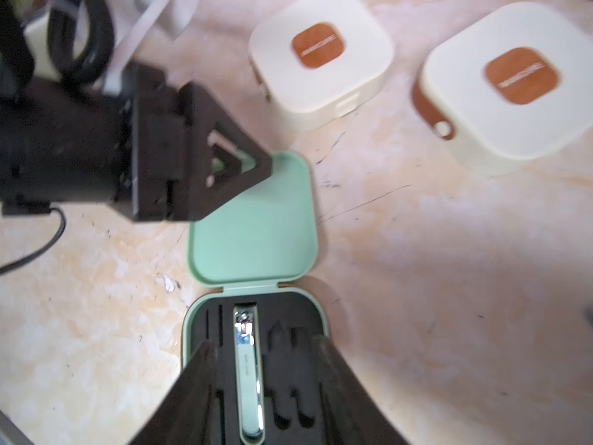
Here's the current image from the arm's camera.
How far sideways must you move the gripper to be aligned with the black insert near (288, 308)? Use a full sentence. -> The left-right offset of the black insert near (288, 308) with respect to the end effector is 20 millimeters right.
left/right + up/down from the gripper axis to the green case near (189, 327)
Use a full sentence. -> To line the gripper up with the green case near (189, 327) in its own frame, it should move 57 millimeters left and 71 millimeters down.
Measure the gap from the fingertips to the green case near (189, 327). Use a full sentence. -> Distance from the claw tips to the green case near (189, 327) is estimated at 120 millimeters.
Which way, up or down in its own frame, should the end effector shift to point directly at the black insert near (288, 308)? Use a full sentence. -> To aim directly at the black insert near (288, 308), the end effector must shift, in its own frame, down.
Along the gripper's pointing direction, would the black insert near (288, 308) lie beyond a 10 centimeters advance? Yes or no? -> no
